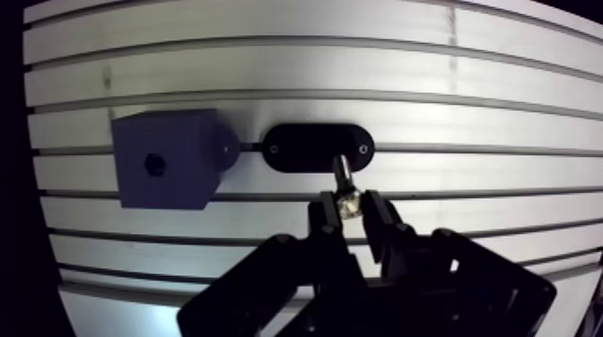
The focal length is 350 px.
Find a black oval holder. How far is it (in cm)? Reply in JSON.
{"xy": [317, 147], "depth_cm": 31.3}
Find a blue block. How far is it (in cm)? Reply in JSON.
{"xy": [170, 159], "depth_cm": 25.6}
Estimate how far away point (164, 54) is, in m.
0.30
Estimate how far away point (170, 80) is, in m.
0.31
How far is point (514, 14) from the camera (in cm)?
28.8
